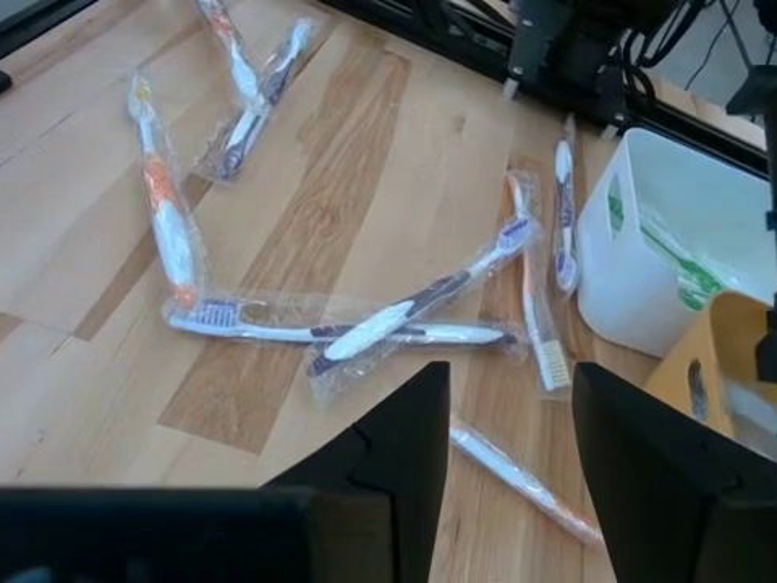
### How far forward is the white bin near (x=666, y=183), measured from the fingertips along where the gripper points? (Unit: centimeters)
30.6 centimeters

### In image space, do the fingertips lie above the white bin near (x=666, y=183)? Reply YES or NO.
NO

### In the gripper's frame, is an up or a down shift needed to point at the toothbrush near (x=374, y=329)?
down

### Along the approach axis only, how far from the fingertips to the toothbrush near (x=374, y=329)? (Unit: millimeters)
155 millimeters

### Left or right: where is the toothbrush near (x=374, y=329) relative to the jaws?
left

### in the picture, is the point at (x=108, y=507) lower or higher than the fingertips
lower

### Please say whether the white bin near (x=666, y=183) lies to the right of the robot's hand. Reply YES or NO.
YES

